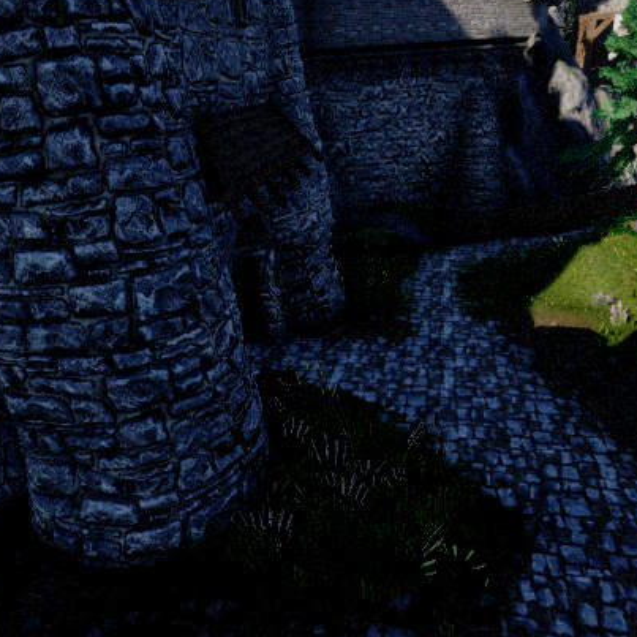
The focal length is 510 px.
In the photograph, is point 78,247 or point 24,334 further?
point 24,334

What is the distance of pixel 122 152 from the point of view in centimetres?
653

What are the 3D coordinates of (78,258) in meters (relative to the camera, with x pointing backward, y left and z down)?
(-6.70, 3.24, -0.82)

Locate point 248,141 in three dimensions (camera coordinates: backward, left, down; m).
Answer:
(-10.33, 1.45, -3.67)

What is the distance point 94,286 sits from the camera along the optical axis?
6.75 metres

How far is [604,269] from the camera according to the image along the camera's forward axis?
16.3 meters

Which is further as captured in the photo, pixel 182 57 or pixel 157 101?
pixel 182 57

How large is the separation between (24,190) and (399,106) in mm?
18894

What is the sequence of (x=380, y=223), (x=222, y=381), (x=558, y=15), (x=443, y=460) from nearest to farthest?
1. (x=222, y=381)
2. (x=443, y=460)
3. (x=380, y=223)
4. (x=558, y=15)

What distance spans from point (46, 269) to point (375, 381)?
823cm

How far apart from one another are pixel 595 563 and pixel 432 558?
7.89ft

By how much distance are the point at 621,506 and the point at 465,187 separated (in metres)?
17.9

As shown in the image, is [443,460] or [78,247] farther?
[443,460]

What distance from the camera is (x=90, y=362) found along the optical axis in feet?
23.2

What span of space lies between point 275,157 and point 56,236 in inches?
229

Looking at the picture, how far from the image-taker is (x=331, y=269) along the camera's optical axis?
1675 cm

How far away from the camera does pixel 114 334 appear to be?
22.8 feet

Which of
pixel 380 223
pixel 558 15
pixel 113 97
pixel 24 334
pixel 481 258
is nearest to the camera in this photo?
pixel 113 97

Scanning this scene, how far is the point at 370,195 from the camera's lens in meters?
23.4

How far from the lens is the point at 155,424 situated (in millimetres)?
7681

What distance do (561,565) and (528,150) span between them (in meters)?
20.3

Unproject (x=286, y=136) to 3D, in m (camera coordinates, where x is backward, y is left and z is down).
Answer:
(-12.50, 0.80, -4.55)

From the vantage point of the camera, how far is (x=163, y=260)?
7026 mm
